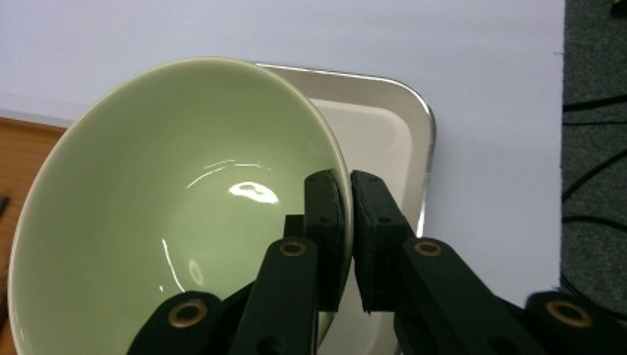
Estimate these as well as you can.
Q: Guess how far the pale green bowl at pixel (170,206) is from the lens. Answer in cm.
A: approx. 14.9 cm
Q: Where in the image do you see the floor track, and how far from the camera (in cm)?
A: I can't find the floor track in this picture.
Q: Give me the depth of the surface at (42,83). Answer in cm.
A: approx. 23.0 cm
